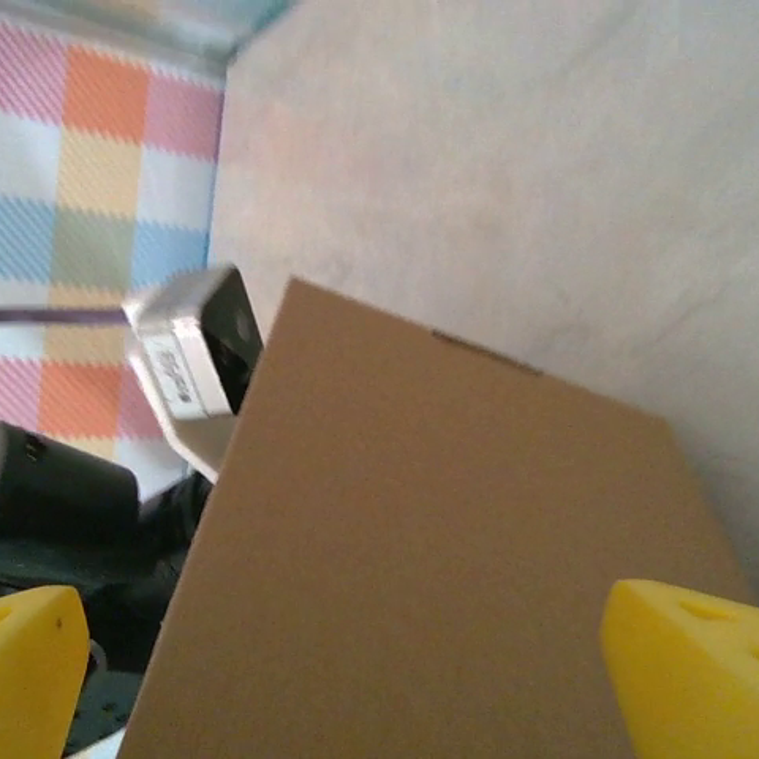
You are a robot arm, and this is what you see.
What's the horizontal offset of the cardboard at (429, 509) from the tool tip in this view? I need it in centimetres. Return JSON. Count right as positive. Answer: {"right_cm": 2.1}
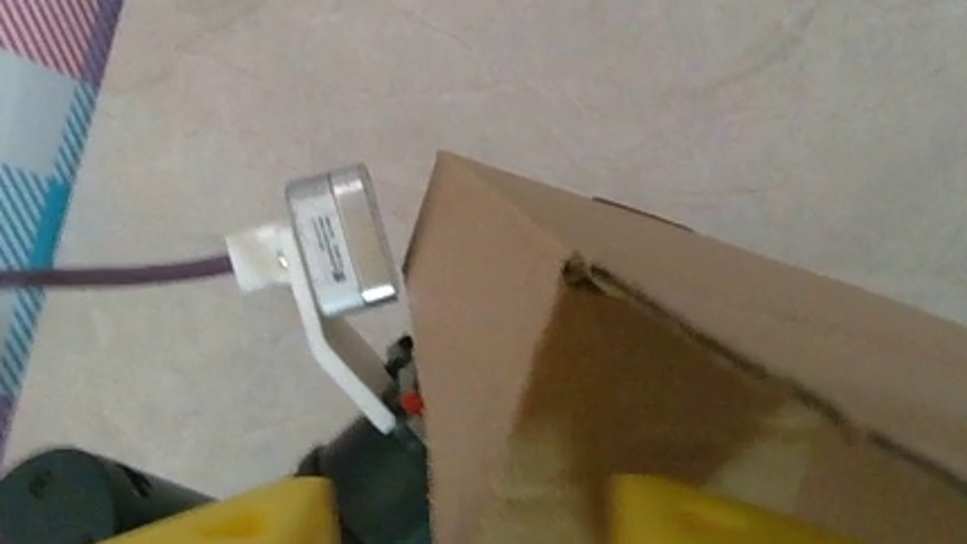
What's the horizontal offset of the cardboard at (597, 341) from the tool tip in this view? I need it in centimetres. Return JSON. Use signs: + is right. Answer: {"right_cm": 1.3}
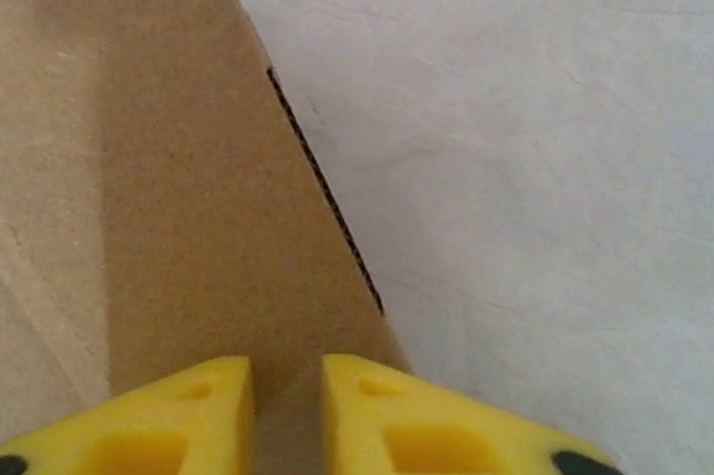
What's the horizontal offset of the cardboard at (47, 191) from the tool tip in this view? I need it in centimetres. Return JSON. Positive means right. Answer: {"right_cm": -3.4}
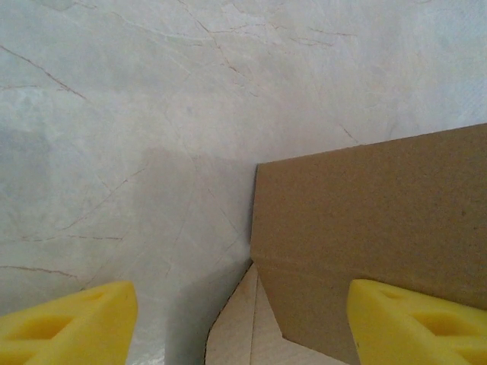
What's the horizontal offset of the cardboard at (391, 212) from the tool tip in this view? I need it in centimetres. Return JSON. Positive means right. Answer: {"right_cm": 4.2}
